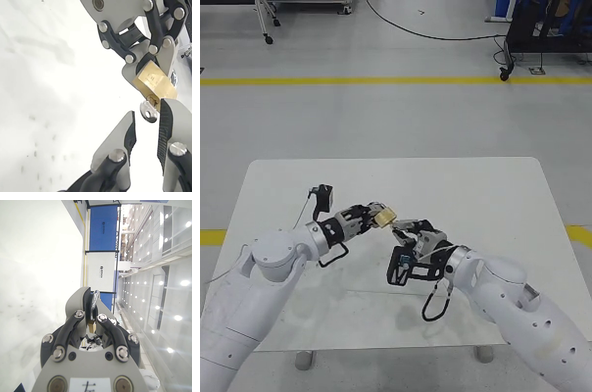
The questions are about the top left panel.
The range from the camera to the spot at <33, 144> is 0.247 m.
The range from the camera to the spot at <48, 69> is 0.303 m.
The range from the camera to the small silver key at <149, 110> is 0.144 m.
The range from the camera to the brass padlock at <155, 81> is 0.141 m.
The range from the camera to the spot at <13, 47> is 0.282 m.
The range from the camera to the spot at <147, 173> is 0.352 m.
